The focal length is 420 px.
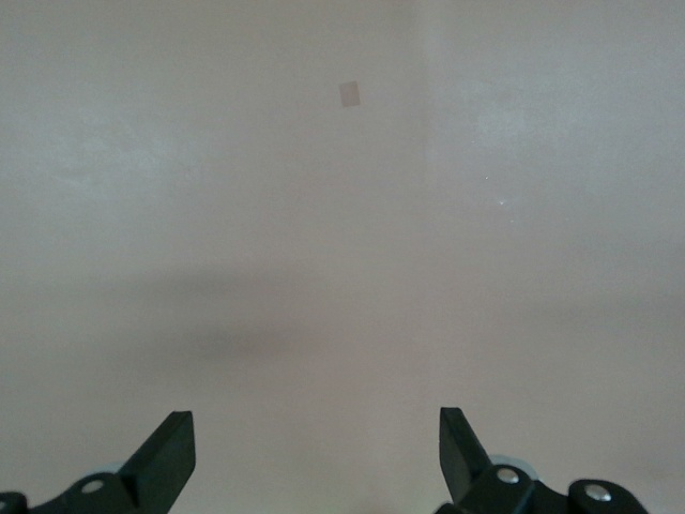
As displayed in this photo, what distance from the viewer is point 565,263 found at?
0.568 meters

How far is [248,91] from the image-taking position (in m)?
0.537

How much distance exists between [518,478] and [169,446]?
10.1 centimetres

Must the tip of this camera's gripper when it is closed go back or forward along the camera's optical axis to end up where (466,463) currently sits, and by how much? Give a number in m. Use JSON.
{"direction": "back", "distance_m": 0.049}

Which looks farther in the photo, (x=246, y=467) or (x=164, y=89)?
(x=246, y=467)

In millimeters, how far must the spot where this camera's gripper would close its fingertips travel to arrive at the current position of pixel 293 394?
469

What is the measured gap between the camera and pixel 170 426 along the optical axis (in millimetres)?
136

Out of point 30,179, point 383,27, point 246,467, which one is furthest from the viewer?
point 246,467

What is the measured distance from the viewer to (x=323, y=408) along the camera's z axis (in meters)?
0.612

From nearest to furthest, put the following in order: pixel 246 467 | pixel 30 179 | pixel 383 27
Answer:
1. pixel 383 27
2. pixel 30 179
3. pixel 246 467

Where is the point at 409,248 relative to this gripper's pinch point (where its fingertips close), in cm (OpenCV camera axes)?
(9.7, -8.0, 40.4)

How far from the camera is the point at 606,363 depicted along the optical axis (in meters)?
0.591

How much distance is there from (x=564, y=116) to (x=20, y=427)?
89.8 centimetres

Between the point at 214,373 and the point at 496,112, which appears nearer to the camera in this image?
the point at 496,112

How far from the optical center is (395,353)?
0.595 meters

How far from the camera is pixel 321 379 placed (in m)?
0.604

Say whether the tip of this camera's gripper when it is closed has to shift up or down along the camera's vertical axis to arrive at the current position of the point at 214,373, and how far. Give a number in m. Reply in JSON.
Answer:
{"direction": "down", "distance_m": 0.101}

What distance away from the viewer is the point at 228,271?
1.899 ft

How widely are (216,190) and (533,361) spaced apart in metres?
0.506

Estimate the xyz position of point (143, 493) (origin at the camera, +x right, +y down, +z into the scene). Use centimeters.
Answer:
(-5.7, 6.5, 11.6)

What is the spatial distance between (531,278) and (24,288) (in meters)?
0.718

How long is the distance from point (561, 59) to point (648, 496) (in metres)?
0.649

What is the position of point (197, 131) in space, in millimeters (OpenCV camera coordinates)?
(-196, -173, 547)

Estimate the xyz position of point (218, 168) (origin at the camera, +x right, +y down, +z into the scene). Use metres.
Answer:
(-0.170, -0.125, 0.555)

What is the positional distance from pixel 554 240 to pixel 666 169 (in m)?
0.168

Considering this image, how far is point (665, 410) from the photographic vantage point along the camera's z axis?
60.2cm
